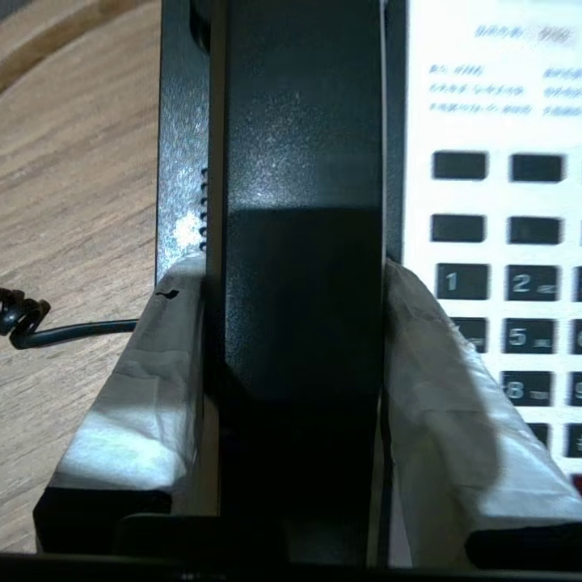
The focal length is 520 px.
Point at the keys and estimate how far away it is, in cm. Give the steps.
Position in the image: (529, 283)
Opposite edges: (507, 283), (558, 283)
Size in pixels = 558 - 507 = 51 px
True size: about 1.5 cm
Distance from the camera = focal length * true size / size in pixels = 520 * 1.5 / 51 = 15.3 cm
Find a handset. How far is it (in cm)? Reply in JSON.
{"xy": [300, 145], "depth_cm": 11.9}
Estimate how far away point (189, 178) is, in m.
0.161
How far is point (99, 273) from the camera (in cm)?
18.8
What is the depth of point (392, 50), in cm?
14.2
